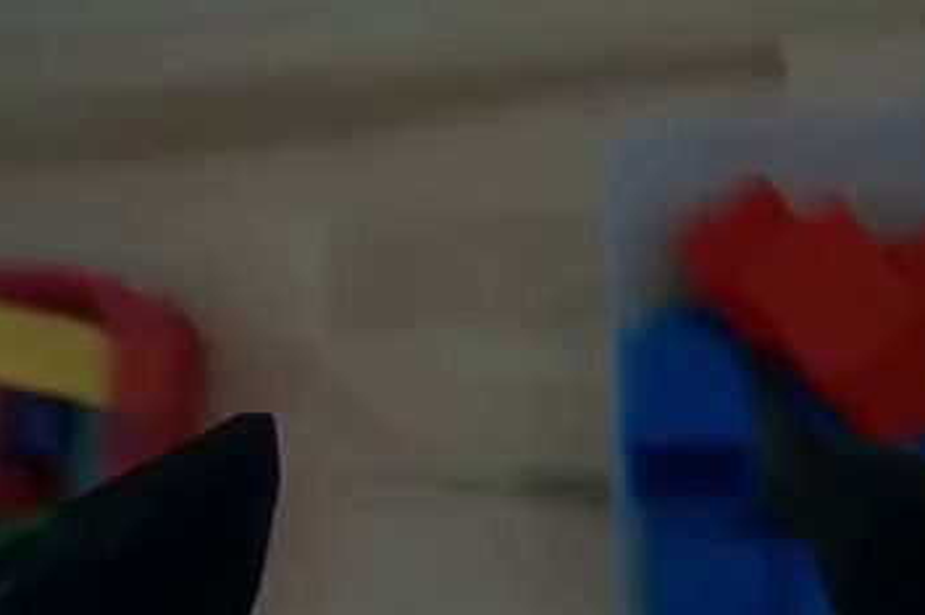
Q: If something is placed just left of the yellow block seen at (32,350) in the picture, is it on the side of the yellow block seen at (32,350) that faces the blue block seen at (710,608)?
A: no
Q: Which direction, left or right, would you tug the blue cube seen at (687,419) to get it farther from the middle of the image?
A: right
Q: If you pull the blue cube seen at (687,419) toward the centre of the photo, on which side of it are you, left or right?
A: left
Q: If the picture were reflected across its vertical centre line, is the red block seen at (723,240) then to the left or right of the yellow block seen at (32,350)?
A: left
